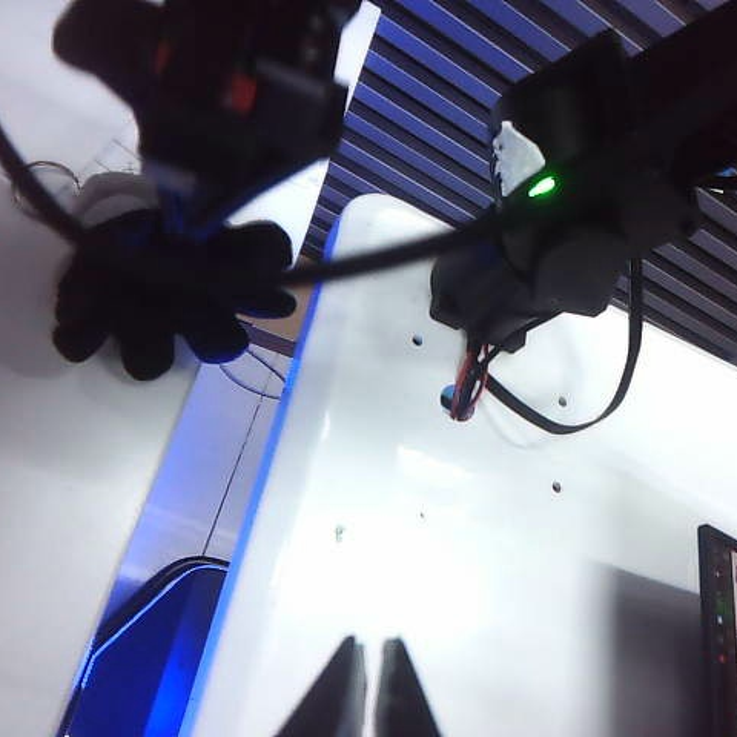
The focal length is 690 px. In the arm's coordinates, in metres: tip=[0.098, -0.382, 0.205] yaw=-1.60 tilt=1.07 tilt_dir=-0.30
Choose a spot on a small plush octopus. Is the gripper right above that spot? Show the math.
Small plush octopus: at (154, 300)
Spot straight below the gripper: (169, 704)
Offset right in the picture: about -0.037 m
Offset up in the picture: about 0.137 m
Picture right, in the arm's axes = (cos(yaw), sin(yaw)) = (cos(-1.60), sin(-1.60)) = (-0.029, -1.000)
Picture up, in the arm's axes = (-sin(yaw), cos(yaw)) = (1.000, -0.029)
Move = offset right * picture right + offset up * picture up = -0.037 * (-0.029, -1.000) + 0.137 * (1.000, -0.029) = (0.138, 0.033) m
Target = tip + move = (0.098, -0.382) + (0.138, 0.033) = (0.236, -0.349) m
Distance to move = sqrt(0.138^2 + 0.033^2) = 0.142 m
Lined up (within 0.02 m)? 0.142 >= 0.02, so no
